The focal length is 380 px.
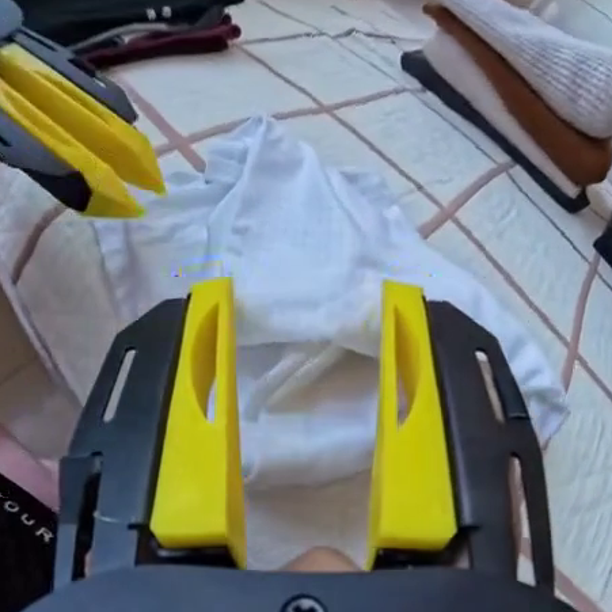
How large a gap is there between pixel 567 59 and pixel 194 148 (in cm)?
46.4

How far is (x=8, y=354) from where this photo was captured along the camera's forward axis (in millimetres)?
681

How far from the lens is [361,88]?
1.466 feet

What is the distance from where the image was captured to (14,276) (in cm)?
24.1

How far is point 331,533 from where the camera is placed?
0.548 feet

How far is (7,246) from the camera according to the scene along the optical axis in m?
0.24

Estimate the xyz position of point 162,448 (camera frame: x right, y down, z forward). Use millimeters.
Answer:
(-29, 29, 71)

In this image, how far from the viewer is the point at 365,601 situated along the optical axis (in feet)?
0.14

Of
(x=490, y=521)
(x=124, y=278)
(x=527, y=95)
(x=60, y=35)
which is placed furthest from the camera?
(x=527, y=95)

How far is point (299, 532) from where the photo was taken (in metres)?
0.16

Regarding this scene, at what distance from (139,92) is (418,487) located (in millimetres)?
374

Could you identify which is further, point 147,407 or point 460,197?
point 460,197

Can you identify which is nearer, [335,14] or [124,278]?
[124,278]

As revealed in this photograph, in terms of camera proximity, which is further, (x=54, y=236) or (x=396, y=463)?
(x=54, y=236)

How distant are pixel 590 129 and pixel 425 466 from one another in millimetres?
542

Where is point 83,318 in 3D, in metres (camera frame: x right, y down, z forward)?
(-0.142, 0.006, 0.220)

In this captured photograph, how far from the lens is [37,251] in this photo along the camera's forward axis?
231 mm

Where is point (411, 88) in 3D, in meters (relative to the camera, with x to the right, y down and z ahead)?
(0.154, -0.322, 0.502)

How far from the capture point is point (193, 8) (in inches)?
13.55

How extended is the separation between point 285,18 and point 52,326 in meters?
0.60

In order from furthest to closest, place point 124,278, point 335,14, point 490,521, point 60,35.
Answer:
point 335,14 → point 60,35 → point 124,278 → point 490,521

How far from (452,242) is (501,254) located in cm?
6.2

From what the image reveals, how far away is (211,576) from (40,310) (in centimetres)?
26.0
